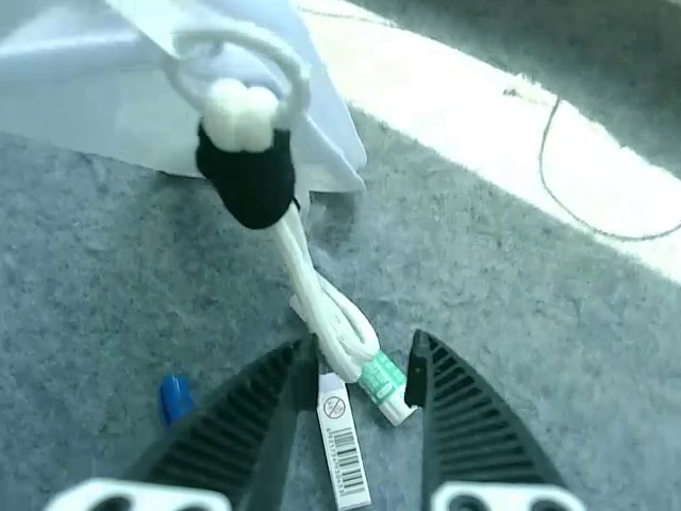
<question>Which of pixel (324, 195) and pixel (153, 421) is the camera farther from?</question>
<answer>pixel (324, 195)</answer>
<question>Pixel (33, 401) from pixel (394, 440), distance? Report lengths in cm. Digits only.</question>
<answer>17.9</answer>
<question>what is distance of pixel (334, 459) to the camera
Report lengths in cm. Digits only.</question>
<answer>21.4</answer>
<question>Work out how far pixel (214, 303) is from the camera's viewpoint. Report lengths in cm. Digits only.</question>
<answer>25.5</answer>
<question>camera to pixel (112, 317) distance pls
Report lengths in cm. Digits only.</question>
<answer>25.3</answer>
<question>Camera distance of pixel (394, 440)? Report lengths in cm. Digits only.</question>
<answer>23.1</answer>
